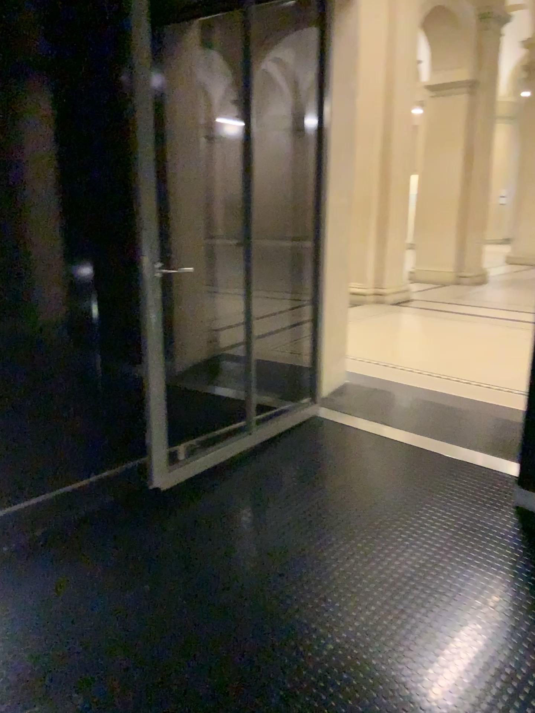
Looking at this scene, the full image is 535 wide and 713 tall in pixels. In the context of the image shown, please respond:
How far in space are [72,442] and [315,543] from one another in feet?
3.85

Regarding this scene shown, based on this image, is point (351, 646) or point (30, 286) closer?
point (351, 646)

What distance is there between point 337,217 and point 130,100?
5.98 feet

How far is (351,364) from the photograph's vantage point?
4.90m

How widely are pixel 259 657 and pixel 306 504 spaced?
3.07 ft

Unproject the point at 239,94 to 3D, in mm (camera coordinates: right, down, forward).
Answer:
(-130, -1240, 2895)

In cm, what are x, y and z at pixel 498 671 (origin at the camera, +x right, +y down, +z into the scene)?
(71, 99, 182)

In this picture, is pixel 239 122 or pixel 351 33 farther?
pixel 351 33

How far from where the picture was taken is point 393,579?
2.24m

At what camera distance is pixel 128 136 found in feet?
8.62

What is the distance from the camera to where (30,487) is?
2578 millimetres

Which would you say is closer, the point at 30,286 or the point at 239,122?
the point at 30,286

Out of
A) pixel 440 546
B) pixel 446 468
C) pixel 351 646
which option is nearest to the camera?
pixel 351 646

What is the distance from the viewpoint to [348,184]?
4.09 metres

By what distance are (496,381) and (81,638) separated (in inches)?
137

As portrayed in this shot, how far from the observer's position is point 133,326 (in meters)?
2.82

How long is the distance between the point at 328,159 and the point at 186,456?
2.17 meters

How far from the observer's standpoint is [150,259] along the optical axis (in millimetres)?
2762

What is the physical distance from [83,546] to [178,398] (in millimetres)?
883

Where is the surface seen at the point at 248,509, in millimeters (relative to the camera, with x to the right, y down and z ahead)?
(-85, 744, 2740)

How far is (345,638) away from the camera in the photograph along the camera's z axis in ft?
6.46

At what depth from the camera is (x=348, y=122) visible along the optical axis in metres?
3.93

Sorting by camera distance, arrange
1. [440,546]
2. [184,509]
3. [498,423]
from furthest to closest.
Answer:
[498,423] → [184,509] → [440,546]
